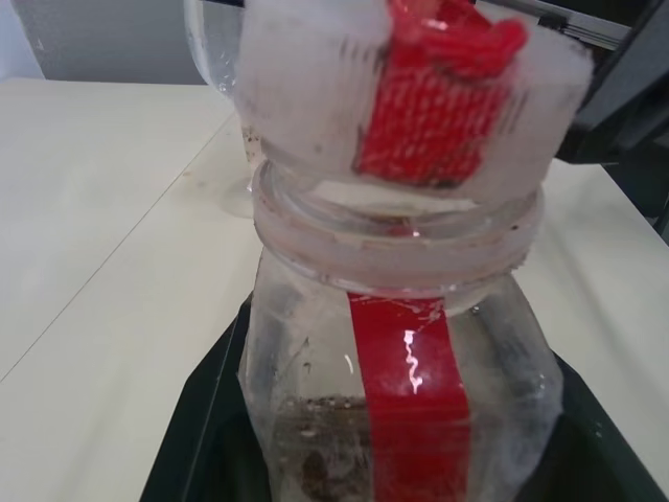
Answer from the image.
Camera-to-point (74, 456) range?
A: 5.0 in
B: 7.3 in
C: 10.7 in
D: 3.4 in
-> B
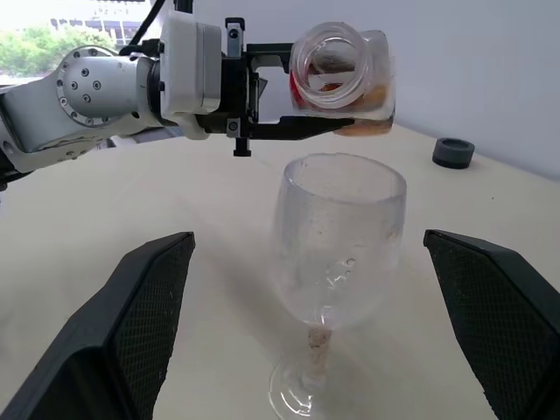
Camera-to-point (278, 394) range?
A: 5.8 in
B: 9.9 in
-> B
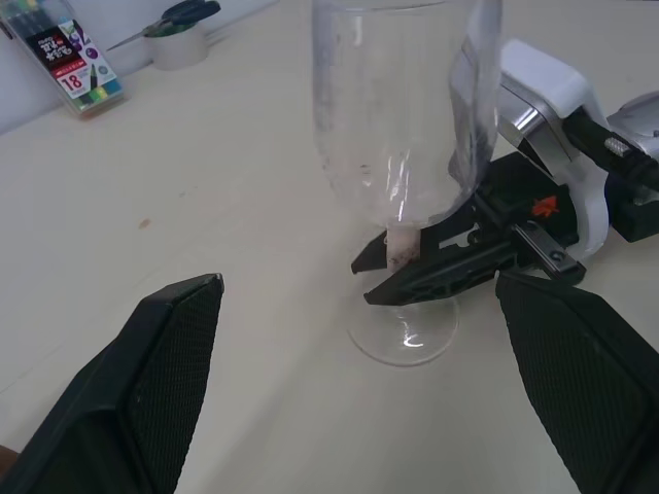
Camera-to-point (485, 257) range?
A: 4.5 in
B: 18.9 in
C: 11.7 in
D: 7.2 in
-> D
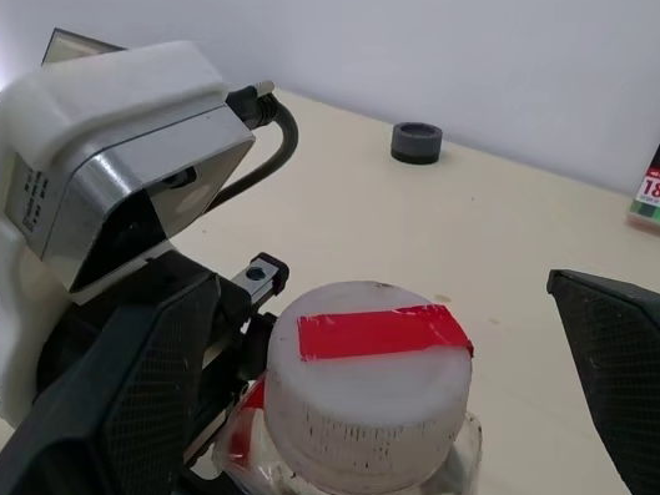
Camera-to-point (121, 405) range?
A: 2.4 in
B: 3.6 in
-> A
